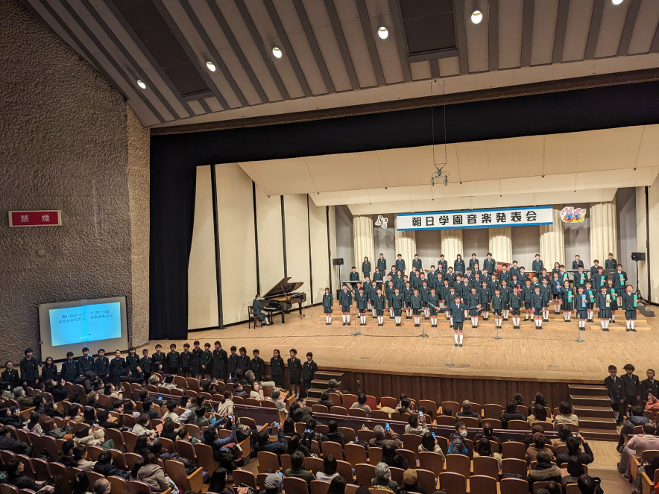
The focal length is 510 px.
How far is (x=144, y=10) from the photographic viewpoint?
9.04 metres

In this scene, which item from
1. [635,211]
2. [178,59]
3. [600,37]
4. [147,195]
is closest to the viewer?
[600,37]

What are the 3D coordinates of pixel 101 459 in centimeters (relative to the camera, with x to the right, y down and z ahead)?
(-217, 202, 482)

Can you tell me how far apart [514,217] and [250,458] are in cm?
1374

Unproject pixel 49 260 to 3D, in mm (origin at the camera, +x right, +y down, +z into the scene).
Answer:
(-6260, 298, 11283)

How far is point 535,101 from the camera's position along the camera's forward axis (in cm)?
1012

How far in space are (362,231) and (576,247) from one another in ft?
25.2

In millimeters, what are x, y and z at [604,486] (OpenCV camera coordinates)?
(3047, 2654, 5691)

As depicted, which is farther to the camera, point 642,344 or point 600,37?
point 642,344

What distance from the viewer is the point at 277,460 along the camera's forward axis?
5.22m

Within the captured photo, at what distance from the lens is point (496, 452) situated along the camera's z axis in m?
5.64

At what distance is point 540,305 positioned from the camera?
12202mm

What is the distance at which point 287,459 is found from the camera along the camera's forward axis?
519 centimetres

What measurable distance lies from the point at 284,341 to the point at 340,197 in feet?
23.3

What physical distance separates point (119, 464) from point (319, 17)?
7223 millimetres

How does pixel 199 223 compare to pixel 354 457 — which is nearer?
pixel 354 457

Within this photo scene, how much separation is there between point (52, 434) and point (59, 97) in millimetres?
7837

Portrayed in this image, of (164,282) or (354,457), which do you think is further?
(164,282)

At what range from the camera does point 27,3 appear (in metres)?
10.2

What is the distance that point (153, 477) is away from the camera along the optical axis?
4711 millimetres

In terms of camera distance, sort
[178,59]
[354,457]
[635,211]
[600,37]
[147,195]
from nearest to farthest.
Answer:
[354,457] < [600,37] < [178,59] < [147,195] < [635,211]

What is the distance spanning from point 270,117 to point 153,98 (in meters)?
2.68

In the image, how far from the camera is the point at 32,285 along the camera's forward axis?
36.5ft
